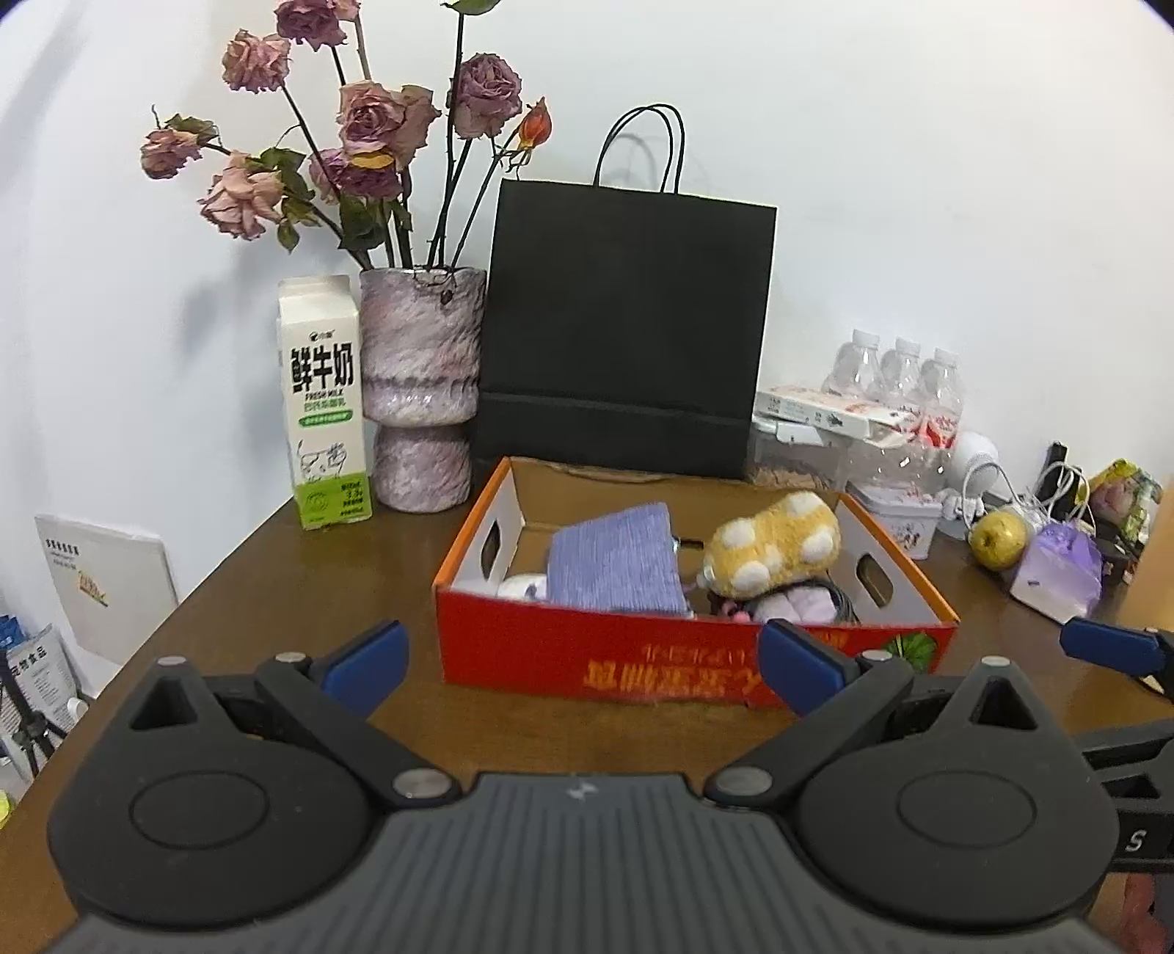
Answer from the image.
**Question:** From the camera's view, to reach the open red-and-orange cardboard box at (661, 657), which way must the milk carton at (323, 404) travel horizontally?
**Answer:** right

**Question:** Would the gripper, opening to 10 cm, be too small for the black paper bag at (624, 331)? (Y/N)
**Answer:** Y

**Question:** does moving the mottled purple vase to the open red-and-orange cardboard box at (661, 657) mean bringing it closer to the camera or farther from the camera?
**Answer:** closer

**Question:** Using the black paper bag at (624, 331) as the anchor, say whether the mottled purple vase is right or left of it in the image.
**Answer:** left

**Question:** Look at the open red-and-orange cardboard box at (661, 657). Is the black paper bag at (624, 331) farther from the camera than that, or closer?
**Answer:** farther

